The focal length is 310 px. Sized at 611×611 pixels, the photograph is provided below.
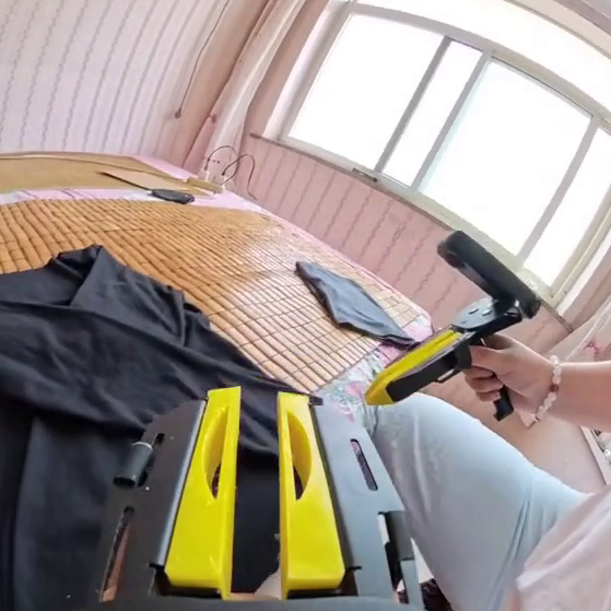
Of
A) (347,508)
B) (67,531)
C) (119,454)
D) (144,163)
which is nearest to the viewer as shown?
(347,508)

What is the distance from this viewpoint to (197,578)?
0.045 metres

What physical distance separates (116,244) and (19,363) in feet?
1.564

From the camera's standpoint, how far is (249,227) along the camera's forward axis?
1.265 metres

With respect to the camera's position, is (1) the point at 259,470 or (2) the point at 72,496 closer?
(2) the point at 72,496

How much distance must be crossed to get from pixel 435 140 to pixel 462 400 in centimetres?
177.4

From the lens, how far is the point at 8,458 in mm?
171

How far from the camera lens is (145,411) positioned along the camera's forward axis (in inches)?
11.93

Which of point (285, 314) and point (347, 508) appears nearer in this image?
point (347, 508)

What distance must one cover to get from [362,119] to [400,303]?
5.468ft

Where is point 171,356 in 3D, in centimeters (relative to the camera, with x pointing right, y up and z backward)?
(-18.3, -6.5, -39.0)

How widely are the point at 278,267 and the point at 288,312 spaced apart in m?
0.298

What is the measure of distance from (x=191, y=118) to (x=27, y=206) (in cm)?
202.8

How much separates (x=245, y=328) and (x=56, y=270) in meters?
0.387

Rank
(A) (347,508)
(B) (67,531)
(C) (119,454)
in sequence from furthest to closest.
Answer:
(C) (119,454) > (B) (67,531) > (A) (347,508)

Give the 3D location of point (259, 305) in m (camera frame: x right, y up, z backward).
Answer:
(-0.100, 0.001, -0.682)

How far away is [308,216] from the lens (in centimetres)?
231.4

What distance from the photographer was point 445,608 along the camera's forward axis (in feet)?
0.915

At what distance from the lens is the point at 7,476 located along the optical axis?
0.158 m

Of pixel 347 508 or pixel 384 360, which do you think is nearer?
pixel 347 508

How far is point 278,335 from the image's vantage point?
0.604m

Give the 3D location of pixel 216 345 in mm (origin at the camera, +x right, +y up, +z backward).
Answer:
(-137, -60, -463)

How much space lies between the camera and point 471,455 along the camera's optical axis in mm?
388
